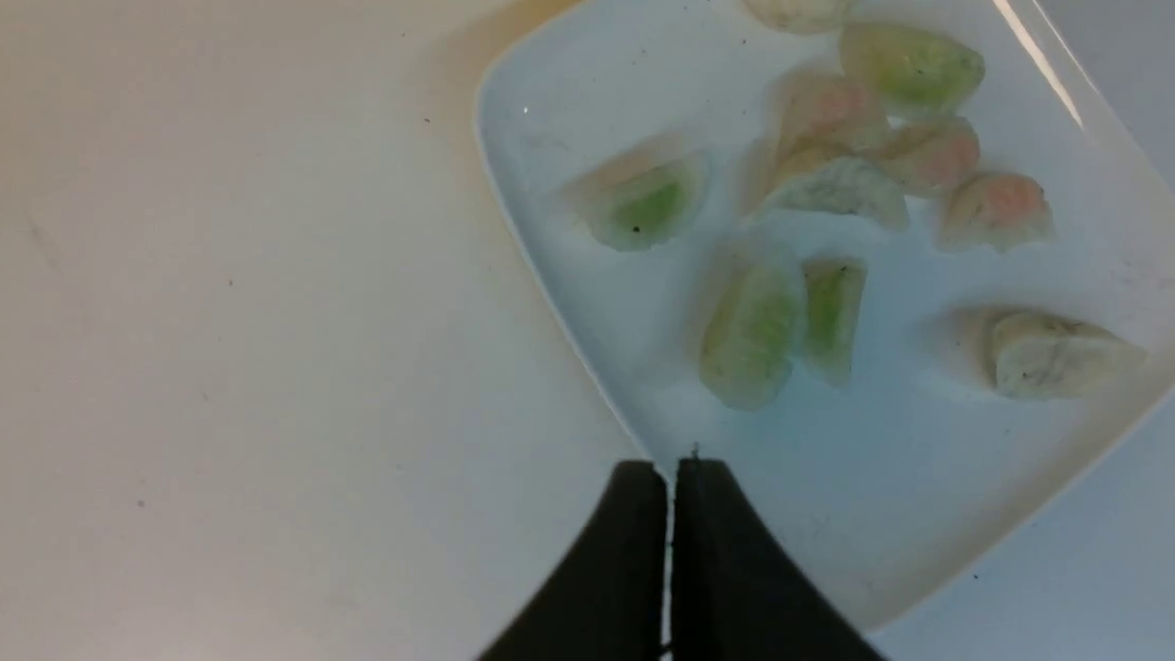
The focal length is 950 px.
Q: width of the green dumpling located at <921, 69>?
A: around 0.031 m
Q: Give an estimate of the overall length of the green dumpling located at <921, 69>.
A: around 0.052 m
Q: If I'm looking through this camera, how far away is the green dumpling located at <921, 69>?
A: around 0.348 m
